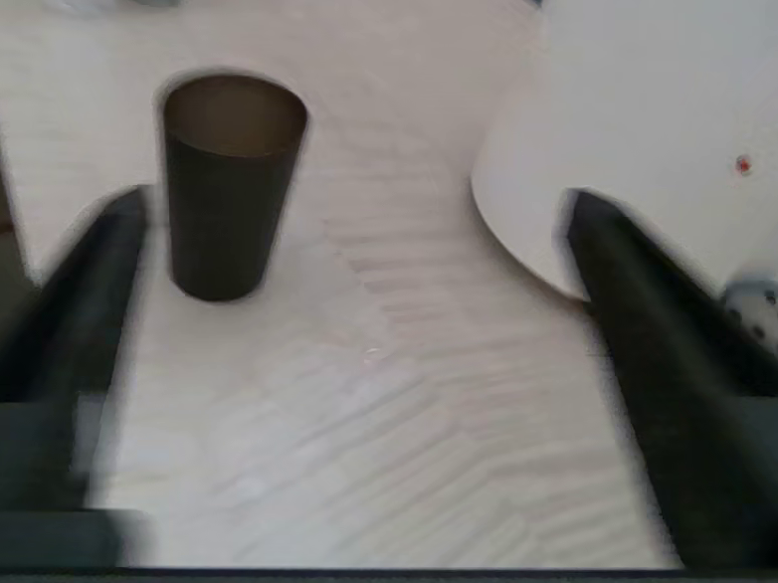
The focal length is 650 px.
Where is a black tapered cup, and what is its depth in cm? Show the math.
Location: (237, 118)
Opposite edges: (234, 73), (234, 298)
Size in pixels = 298 - 73 = 225 px
Physical size ≈ 12.6 cm
Depth = focal length · physical size / size in pixels = 650 · 12.6 / 225 = 36.4 cm
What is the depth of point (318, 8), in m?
0.710
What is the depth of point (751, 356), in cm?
8.8
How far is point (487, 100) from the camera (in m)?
0.617
